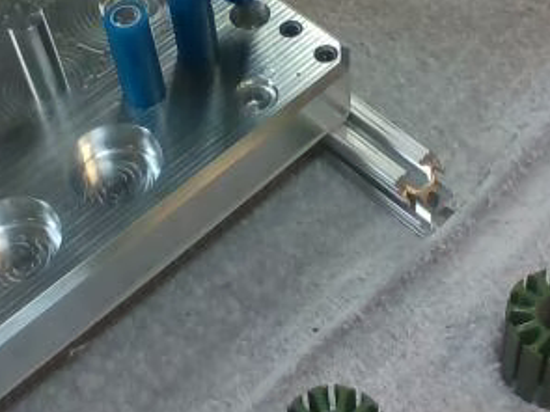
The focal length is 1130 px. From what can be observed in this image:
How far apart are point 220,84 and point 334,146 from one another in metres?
0.06

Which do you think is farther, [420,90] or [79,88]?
[420,90]

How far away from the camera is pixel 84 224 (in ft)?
1.45

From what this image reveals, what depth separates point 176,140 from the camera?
0.46 metres

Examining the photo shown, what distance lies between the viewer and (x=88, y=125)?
1.533ft

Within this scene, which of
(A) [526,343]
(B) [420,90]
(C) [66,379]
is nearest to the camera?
(A) [526,343]

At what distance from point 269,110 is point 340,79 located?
1.47 inches

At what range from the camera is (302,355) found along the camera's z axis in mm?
463

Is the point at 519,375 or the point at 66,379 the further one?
the point at 66,379

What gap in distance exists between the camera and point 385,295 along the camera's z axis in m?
0.47

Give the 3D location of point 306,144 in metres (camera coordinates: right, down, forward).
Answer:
(0.014, -0.027, 0.490)

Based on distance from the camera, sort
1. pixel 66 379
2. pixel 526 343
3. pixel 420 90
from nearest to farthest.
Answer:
pixel 526 343, pixel 66 379, pixel 420 90

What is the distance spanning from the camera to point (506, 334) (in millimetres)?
430

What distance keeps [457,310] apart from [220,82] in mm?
136

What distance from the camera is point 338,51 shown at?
0.48 metres

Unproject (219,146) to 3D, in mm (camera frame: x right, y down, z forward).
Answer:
(-23, -24, 457)

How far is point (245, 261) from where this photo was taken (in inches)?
19.28

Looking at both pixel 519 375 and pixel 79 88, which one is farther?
pixel 79 88

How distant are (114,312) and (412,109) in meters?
0.17

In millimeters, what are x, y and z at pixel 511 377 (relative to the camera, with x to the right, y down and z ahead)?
(90, 65, 440)

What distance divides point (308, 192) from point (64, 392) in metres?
0.14

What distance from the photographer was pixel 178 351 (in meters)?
0.47

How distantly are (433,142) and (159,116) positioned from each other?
0.13 meters
